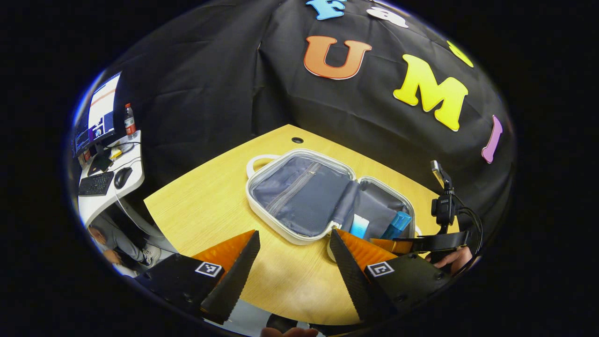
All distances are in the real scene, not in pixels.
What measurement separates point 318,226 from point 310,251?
66 millimetres

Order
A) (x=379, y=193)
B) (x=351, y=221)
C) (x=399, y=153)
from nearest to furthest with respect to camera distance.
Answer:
(x=351, y=221) < (x=379, y=193) < (x=399, y=153)

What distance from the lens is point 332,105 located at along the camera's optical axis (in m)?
0.58

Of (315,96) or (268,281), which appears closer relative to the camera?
(268,281)

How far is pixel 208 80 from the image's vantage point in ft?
1.65

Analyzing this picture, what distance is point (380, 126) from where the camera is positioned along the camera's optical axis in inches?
20.68

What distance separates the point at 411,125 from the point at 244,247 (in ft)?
2.19

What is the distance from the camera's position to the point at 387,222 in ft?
1.11

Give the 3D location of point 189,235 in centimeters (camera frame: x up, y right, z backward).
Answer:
(-15.0, -22.2, -21.3)

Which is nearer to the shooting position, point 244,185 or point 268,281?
point 268,281

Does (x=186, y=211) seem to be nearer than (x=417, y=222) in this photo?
Yes

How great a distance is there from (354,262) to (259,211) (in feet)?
0.69

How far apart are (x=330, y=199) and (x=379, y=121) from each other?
17.52 inches

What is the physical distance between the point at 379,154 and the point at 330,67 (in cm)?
49.2

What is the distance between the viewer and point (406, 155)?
1.728 feet

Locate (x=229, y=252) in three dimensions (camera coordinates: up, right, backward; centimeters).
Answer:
(-7.3, -5.5, -9.2)

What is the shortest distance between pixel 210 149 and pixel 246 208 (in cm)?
62.5

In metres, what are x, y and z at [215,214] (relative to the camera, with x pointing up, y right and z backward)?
(-0.108, -0.180, -0.272)

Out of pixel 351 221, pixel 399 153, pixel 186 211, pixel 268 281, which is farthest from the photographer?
pixel 399 153

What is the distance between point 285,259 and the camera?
0.23 meters

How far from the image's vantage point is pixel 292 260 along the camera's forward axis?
0.767 feet

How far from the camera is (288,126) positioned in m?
0.73

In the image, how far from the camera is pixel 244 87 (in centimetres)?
62.3
